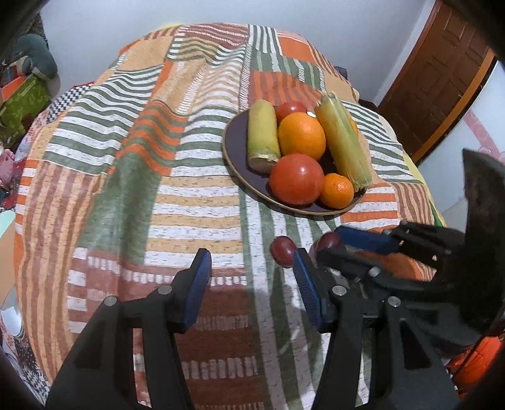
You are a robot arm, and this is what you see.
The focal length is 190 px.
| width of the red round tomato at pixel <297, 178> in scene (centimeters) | 5 |
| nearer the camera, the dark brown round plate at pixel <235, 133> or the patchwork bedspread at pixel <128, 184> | patchwork bedspread |
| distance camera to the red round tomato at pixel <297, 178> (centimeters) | 16 |
